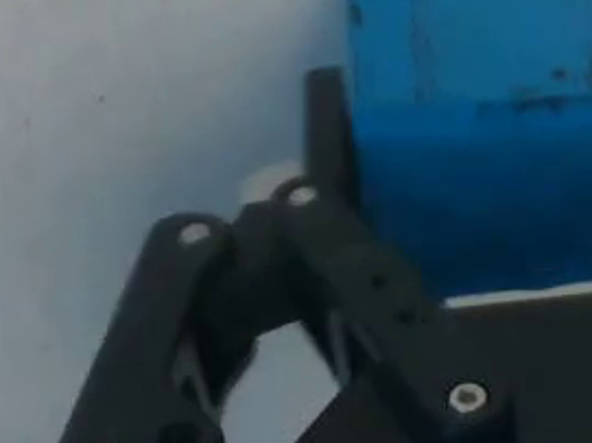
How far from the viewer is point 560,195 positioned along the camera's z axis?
23.3 centimetres

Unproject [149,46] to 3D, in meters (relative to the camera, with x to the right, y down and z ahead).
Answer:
(-0.030, -0.036, 0.278)

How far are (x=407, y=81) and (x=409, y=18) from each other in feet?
0.065

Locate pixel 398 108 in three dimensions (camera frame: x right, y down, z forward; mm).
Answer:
(17, -19, 226)

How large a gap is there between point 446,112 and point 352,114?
0.016 metres

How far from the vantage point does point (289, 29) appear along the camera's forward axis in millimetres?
275

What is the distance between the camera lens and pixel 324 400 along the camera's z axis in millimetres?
348

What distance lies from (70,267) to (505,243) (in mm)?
122

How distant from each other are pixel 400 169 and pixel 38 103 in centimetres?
9.6

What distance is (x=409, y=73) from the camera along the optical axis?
0.232 m

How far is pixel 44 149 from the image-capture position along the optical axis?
0.296 metres

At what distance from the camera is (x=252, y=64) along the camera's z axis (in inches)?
11.07

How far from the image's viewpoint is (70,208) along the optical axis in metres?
0.308

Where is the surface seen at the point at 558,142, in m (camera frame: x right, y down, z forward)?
(0.045, -0.013, 0.226)

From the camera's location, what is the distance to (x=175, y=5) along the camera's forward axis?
272 millimetres

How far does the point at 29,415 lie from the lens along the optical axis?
355mm

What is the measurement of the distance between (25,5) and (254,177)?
0.208ft
